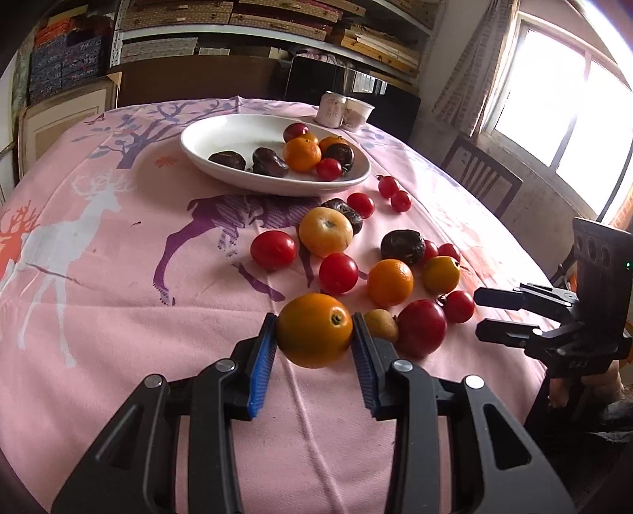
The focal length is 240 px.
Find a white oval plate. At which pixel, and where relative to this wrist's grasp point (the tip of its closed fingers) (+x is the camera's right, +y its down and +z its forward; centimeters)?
[222,132], offset (-13.8, -23.0, 18.4)

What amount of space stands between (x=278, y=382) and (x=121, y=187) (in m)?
0.26

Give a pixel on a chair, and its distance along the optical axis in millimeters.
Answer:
(480, 178), 808 millimeters

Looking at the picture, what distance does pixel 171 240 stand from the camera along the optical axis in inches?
6.79

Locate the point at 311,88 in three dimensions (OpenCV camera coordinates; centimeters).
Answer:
(-1.0, -90.1, 104.4)

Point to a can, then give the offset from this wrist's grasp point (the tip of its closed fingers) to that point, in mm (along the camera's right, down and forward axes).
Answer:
(331,109), offset (44, -400, 378)

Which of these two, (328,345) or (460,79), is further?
(460,79)

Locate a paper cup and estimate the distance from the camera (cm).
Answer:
[358,114], 52.5 cm

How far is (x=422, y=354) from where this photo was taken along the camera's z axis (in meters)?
0.15

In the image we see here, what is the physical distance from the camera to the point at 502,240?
0.36 m

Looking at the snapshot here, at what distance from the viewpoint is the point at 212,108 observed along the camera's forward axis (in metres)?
0.46

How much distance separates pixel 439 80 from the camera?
1.19m

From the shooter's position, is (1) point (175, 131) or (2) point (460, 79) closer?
(1) point (175, 131)

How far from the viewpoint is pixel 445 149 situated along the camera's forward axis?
1.34 meters

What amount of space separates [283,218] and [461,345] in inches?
7.87

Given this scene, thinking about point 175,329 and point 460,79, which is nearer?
point 175,329

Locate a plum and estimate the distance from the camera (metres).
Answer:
[421, 327], 0.145 metres

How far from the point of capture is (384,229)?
267 millimetres

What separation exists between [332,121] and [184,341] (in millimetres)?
579

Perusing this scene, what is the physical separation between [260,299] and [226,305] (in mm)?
24

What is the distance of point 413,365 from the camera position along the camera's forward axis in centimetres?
7.7

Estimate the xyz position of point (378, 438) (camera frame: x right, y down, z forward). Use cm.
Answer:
(3.6, 9.9, 10.5)
